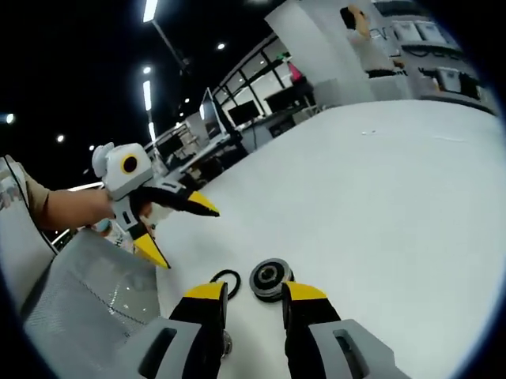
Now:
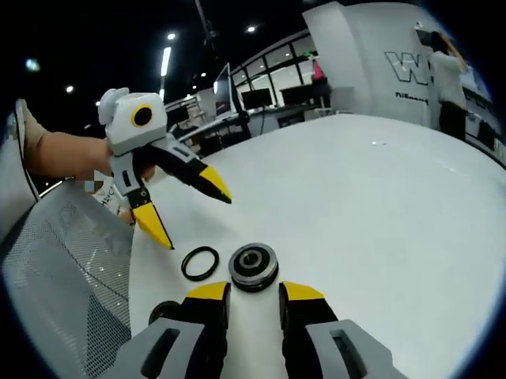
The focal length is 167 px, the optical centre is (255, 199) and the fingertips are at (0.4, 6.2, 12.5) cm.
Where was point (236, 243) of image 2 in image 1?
[252, 262]
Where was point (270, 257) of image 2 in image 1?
[284, 269]
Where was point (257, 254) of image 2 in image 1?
[272, 269]
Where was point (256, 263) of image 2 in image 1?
[273, 276]
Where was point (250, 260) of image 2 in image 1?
[267, 274]
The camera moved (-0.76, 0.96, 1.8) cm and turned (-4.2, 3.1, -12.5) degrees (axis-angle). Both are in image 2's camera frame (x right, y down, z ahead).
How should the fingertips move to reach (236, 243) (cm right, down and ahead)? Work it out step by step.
Same point in image 1: (252, 262)
Lens distortion: small
Without the rotation = (252, 262) rotated by (4.2, -3.1, 12.5) degrees = (231, 246)
Disparity in x = 231 − 236 = -5 px, too small to triangulate
Depth ≈ 18.3 cm
Right of the camera = (x − centre x) × depth ÷ focal length = (236 − 255) × 18.3 ÷ 167 = -2.1 cm
Down from the camera = (y − centre y) × depth ÷ focal length = (243 − 199) × 18.3 ÷ 167 = 4.8 cm
From the fingertips = (right, down, depth) − fingertips = (-2.1, 4.8, 18.3) − (0.4, 6.2, 12.5) = (-2.5, -1.4, 5.8) cm
If I closed now, would that point be between the fingertips? no
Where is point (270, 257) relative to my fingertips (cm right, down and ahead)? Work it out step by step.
Same point in image 1: (284, 269)
Lens distortion: small
Without the rotation = (284, 269) rotated by (4.2, -3.1, 12.5) degrees = (260, 258)
Disparity in x = 260 − 270 = -10 px
Pixels from centre = 260 − 255 = 5 px
Depth = (focal length × move right − pixels from centre × move ahead) ÷ disparity = (167 × (-0.76) − 5 × 1.8) ÷ (-10) = (-126.92 − 9) ÷ (-10) = -135.92 ÷ (-10) = 13.6 cm
Right of the camera ≈ 1.3 cm
Down from the camera ≈ 4.9 cm
From the fingertips = (right, down, depth) − fingertips = (1.3, 4.9, 13.6) − (0.4, 6.2, 12.5) = (0.9, -1.3, 1.1) cm
If I closed now, would that point be between the fingertips? maybe
